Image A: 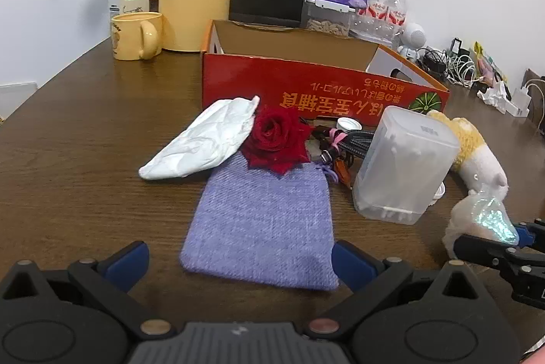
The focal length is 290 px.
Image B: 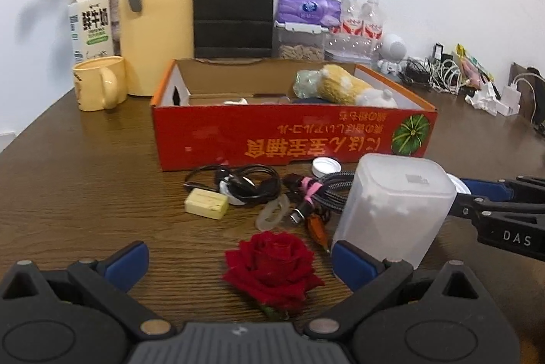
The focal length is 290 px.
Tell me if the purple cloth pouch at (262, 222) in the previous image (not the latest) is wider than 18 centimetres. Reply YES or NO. NO
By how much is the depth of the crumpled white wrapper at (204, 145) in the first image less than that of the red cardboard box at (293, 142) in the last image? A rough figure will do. 8 centimetres
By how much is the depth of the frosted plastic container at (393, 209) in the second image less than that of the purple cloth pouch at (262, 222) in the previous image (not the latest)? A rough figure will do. 6 centimetres
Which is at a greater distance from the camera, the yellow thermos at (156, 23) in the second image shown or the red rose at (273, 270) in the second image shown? The yellow thermos
